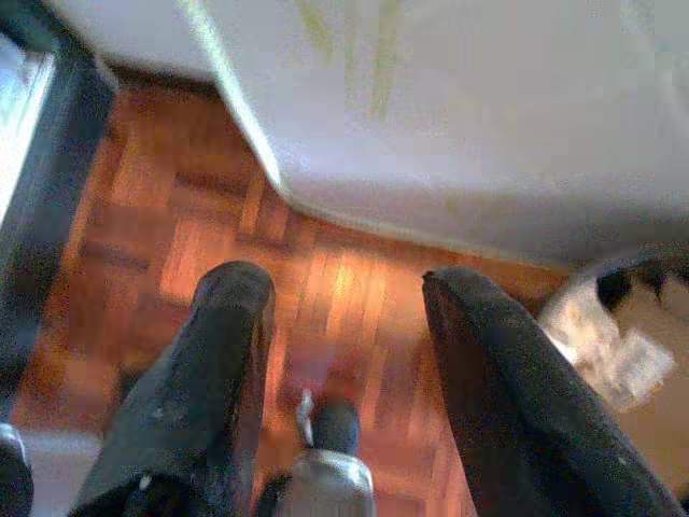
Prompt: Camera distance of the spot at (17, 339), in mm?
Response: 666 mm

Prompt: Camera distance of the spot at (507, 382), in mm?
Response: 64 mm

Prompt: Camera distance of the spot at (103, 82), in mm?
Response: 713 mm

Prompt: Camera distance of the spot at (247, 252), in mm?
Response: 703 mm

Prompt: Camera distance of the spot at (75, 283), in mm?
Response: 721 mm

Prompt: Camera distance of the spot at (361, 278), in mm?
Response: 683 mm

